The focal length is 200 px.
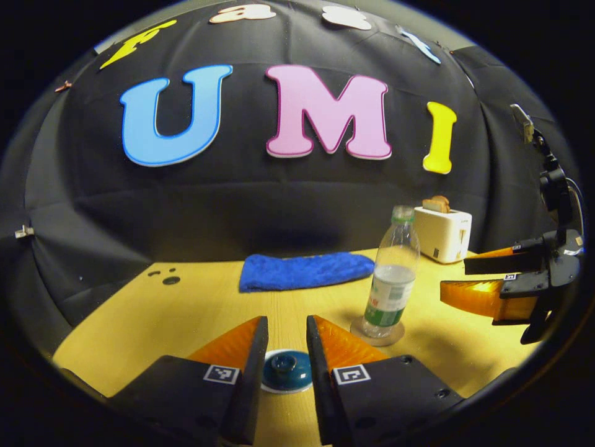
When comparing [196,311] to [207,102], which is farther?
[207,102]

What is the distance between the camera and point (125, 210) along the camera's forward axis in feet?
1.370

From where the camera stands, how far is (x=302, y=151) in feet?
1.485

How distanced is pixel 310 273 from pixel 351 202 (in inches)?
9.41

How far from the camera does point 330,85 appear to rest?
38.8 centimetres

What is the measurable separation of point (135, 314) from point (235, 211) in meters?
0.380

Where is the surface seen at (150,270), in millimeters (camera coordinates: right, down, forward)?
(-474, 171, 500)

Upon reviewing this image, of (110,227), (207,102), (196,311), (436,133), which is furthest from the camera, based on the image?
(436,133)

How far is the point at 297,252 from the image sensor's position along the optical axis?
569 mm

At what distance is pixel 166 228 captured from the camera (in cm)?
47.9

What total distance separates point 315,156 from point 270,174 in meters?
0.122

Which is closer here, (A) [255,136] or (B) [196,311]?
(B) [196,311]

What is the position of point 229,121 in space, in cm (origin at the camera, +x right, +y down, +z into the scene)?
(-15.8, -28.2, 40.1)

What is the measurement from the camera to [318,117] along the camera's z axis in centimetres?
42.2

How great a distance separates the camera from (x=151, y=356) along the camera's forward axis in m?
0.173

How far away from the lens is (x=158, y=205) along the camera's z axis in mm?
443

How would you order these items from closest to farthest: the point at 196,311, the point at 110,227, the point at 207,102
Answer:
the point at 196,311 < the point at 207,102 < the point at 110,227

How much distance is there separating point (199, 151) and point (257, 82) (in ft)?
0.828

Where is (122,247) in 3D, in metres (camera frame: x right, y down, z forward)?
(-0.574, 0.085, 0.460)

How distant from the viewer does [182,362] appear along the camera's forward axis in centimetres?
5.8

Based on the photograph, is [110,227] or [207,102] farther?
[110,227]

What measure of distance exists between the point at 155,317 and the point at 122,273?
14.76 inches

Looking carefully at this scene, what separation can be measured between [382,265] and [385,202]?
38.1 cm
